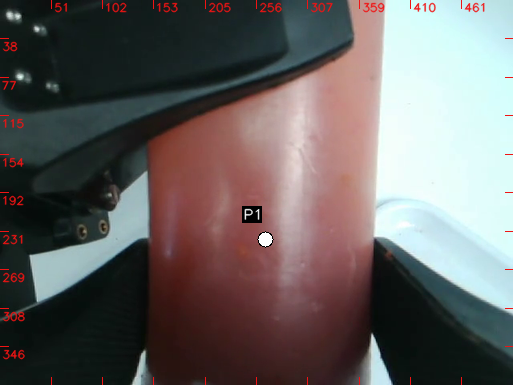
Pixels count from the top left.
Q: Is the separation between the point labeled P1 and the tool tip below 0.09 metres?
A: Yes.
